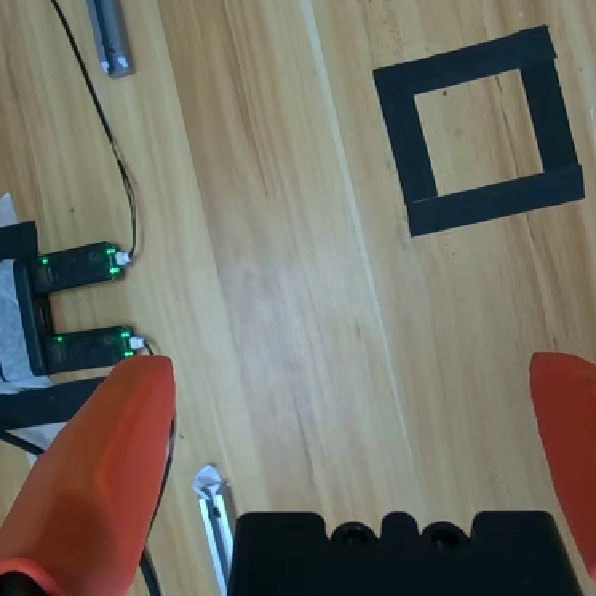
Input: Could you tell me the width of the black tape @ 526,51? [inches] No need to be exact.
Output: 4 inches.
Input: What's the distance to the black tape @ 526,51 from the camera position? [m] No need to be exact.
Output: 0.36 metres.
